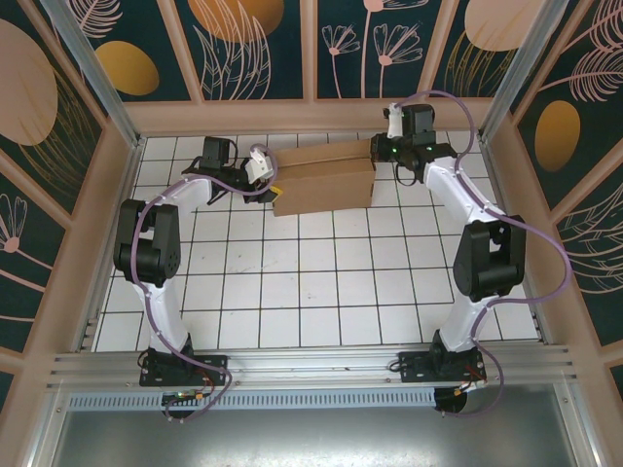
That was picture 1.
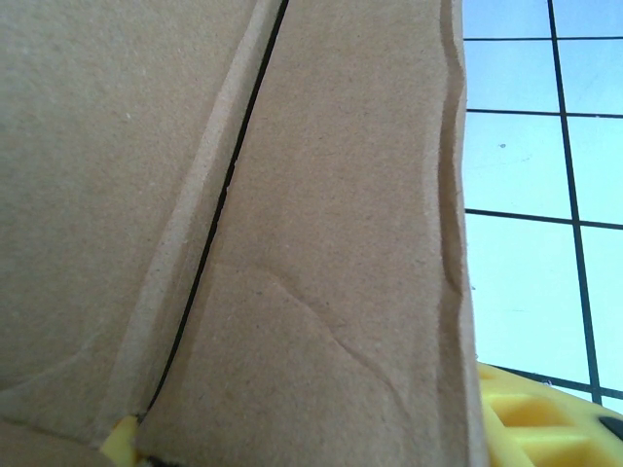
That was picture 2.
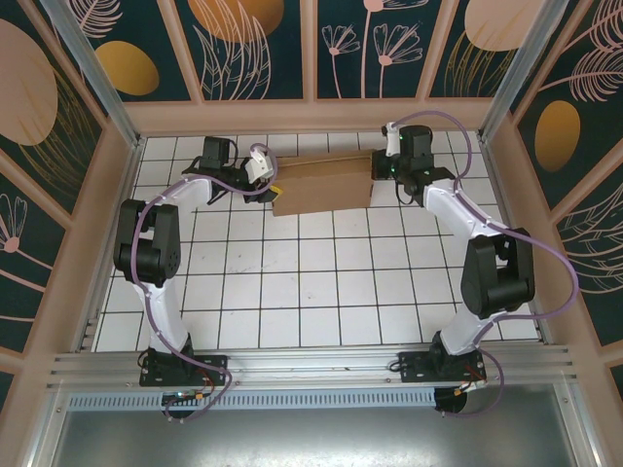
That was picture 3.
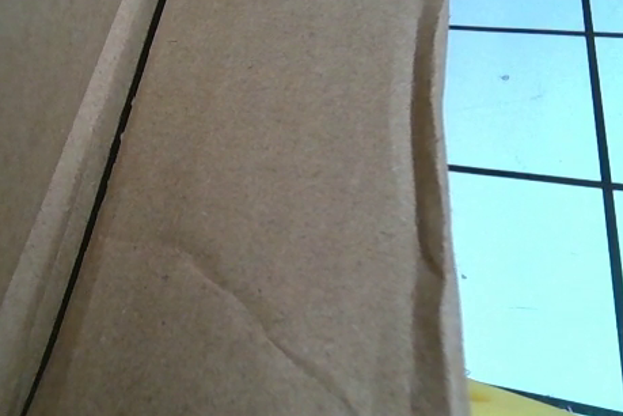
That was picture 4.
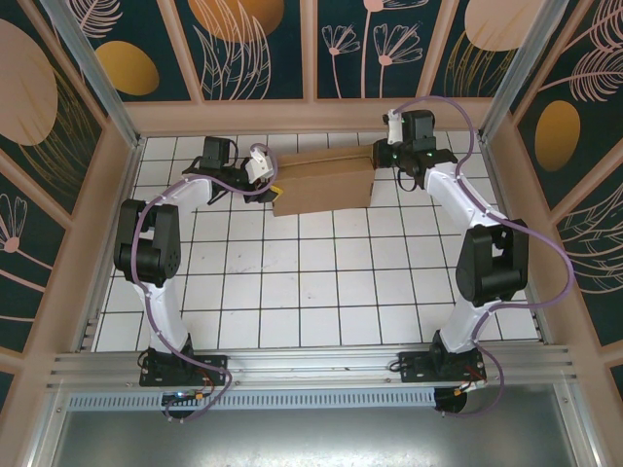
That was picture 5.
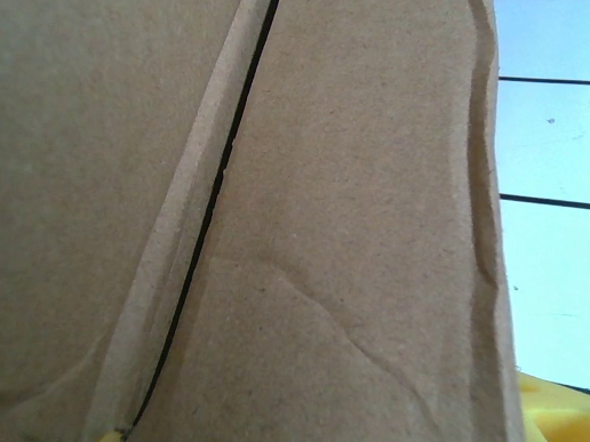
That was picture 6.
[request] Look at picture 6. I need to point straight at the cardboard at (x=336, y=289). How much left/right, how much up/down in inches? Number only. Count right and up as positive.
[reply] [+0.0, +1.4]
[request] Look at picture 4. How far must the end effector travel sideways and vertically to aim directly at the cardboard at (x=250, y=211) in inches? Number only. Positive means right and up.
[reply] [+0.0, +1.6]
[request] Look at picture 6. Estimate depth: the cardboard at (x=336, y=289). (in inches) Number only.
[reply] 2.4
